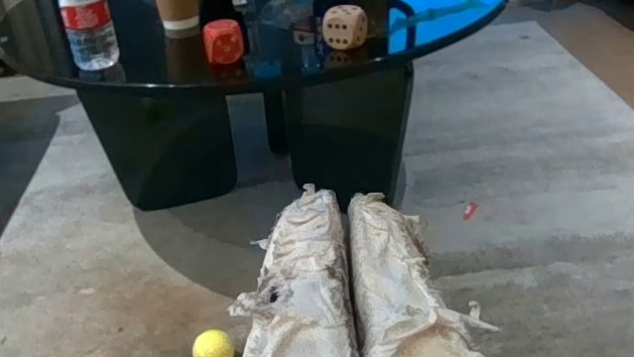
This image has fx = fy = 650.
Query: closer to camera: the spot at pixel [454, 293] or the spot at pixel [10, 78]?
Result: Looks like the spot at pixel [454, 293].
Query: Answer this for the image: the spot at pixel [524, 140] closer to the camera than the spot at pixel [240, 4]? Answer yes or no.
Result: No
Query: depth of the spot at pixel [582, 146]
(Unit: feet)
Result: It's 5.1 feet away.
